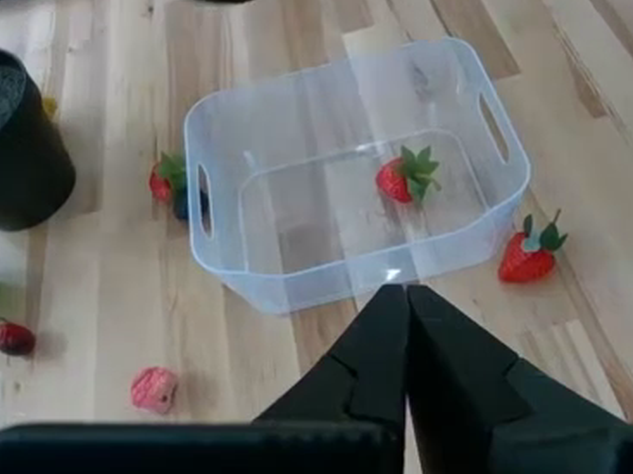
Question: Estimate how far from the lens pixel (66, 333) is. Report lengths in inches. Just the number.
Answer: 15.5

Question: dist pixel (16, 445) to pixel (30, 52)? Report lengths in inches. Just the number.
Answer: 24.6

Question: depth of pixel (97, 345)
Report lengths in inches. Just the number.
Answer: 15.2

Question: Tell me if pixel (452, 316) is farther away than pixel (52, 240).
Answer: no

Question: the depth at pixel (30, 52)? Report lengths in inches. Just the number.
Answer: 22.4

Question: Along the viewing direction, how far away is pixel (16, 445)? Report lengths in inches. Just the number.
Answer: 1.4

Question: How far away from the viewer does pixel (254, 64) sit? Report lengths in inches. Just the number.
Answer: 19.6

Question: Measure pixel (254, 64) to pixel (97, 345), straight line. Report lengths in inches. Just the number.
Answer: 10.5

